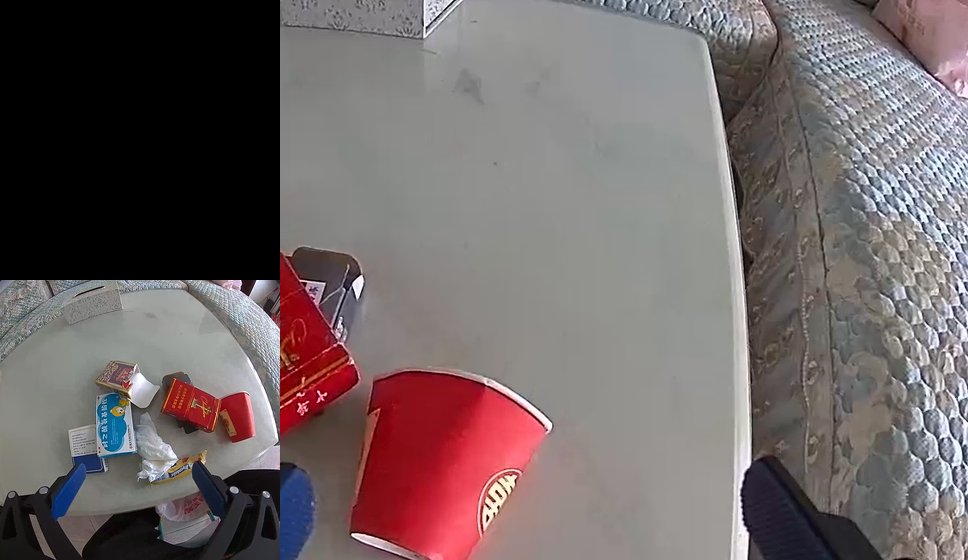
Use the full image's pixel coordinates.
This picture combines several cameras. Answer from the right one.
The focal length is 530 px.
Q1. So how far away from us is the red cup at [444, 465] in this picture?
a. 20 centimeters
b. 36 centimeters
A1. a. 20 centimeters

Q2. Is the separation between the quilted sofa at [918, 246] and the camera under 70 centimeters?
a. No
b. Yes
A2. b. Yes

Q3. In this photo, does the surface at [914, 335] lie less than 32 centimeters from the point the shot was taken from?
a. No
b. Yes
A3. a. No

